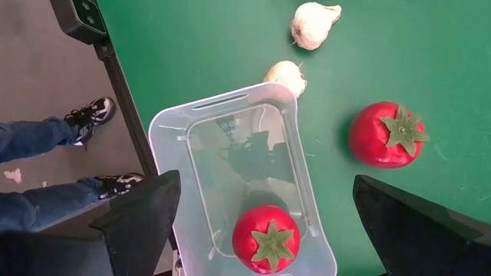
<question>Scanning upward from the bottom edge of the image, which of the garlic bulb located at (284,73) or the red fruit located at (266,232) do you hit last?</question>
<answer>The garlic bulb.</answer>
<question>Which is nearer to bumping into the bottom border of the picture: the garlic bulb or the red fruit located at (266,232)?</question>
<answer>The red fruit.</answer>
